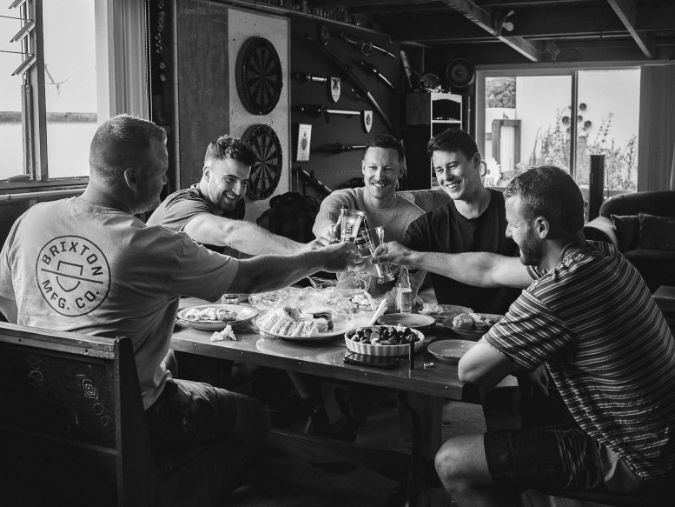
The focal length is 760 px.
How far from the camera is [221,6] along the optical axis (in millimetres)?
5485

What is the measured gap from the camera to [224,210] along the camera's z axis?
3.65m

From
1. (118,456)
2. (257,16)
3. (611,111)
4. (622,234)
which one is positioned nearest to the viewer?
(118,456)

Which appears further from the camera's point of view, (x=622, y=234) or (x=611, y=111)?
(x=611, y=111)

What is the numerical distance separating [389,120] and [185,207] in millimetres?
5565

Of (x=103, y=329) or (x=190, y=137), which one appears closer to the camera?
(x=103, y=329)

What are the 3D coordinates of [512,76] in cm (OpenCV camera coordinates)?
(252, -254, 1087)

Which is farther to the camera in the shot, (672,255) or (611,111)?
(611,111)

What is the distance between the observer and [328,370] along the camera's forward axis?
7.71 feet

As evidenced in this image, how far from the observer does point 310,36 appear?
22.2 ft

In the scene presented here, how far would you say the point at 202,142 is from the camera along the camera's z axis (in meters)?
5.38

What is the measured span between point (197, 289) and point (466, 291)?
1.53 m

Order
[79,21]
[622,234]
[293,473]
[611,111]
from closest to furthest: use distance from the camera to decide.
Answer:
1. [293,473]
2. [79,21]
3. [622,234]
4. [611,111]

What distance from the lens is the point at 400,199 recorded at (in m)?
4.15

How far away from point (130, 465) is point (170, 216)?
5.86ft

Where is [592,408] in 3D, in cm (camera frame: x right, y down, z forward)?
(68, 41, 201)

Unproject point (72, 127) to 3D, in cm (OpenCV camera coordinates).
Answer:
(-163, -77, 465)

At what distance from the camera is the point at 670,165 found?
950 centimetres

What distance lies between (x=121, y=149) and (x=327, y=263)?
2.90 feet

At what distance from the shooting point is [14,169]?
433cm

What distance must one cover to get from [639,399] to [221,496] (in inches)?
54.0

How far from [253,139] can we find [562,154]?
6346mm

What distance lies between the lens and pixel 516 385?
269cm
